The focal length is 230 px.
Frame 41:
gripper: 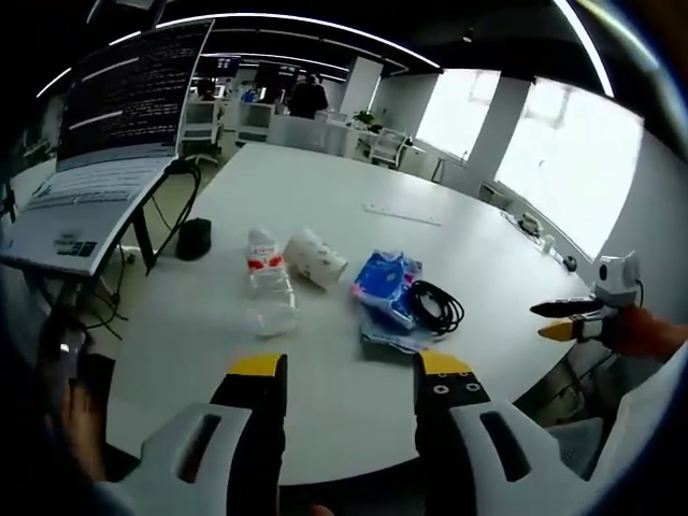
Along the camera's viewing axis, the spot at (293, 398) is 20.1 cm out.
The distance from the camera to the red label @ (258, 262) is 27.1 cm.
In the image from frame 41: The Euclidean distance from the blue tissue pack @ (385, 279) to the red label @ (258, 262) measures 20.2 cm.
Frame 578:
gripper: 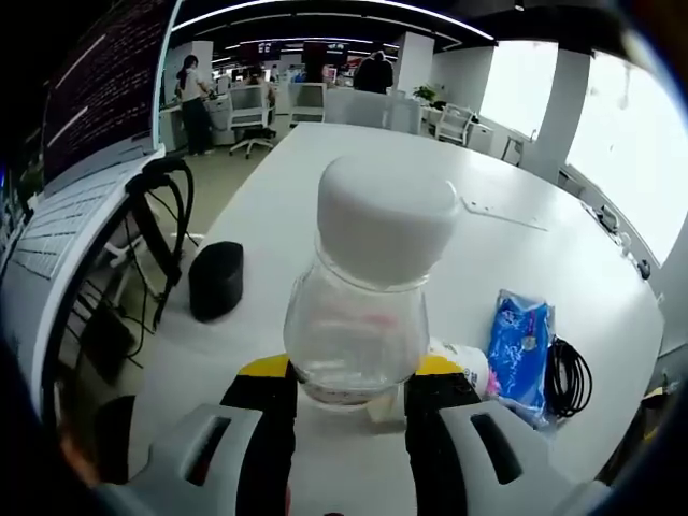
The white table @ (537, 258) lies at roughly 33.1 cm from the camera.
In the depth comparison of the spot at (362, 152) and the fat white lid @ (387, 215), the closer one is the fat white lid @ (387, 215).
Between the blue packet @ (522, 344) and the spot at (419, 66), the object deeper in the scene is the spot at (419, 66).
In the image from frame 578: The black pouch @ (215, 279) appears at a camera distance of 18.5 cm.
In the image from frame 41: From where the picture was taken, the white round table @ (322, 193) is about 63.4 cm away.
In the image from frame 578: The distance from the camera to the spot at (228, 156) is 233.4 cm.
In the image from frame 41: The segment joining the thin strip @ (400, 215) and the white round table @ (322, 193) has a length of 24.1 cm.
